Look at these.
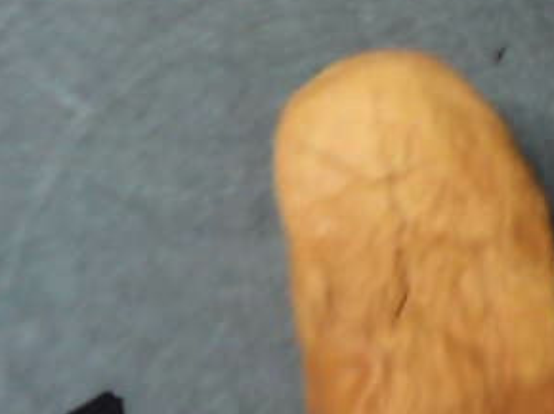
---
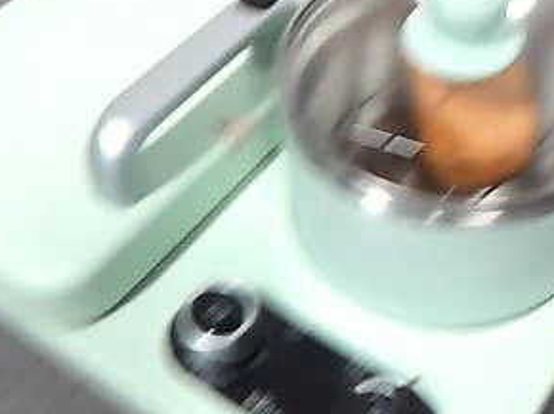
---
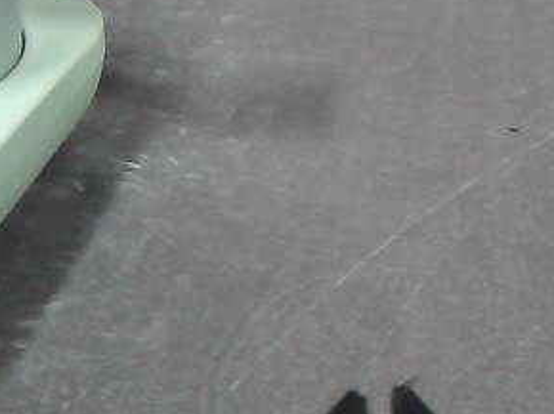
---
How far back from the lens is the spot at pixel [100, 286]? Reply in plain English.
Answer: The picture puts the spot at pixel [100, 286] at a depth of 32.2 centimetres.
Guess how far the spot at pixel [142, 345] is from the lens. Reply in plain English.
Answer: The camera sees the spot at pixel [142, 345] at a depth of 29.7 centimetres.
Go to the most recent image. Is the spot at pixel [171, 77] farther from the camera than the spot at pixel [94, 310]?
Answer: yes
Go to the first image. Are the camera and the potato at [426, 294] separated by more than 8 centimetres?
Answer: yes
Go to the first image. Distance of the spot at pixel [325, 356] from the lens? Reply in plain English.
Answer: The camera sees the spot at pixel [325, 356] at a depth of 14.9 centimetres.
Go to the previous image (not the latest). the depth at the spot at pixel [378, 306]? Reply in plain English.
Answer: From the lens, the spot at pixel [378, 306] is about 38.7 centimetres away.
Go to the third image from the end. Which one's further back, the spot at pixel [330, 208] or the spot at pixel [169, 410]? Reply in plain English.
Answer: Measured from the camera, the farther of the spot at pixel [330, 208] and the spot at pixel [169, 410] is the spot at pixel [169, 410].
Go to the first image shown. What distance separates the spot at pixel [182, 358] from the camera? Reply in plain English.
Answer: In camera coordinates, the spot at pixel [182, 358] has a depth of 19.0 centimetres.
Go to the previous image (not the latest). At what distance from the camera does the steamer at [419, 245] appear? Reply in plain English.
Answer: The camera sees the steamer at [419, 245] at a depth of 33.8 centimetres.
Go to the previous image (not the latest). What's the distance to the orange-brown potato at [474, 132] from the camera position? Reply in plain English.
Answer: The orange-brown potato at [474, 132] lies at roughly 36.1 centimetres from the camera.
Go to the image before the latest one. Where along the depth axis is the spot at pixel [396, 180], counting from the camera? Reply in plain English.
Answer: The spot at pixel [396, 180] is at a depth of 40.5 centimetres.
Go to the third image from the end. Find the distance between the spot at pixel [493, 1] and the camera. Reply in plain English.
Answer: The z-distance from the camera to the spot at pixel [493, 1] is 19.7 centimetres.
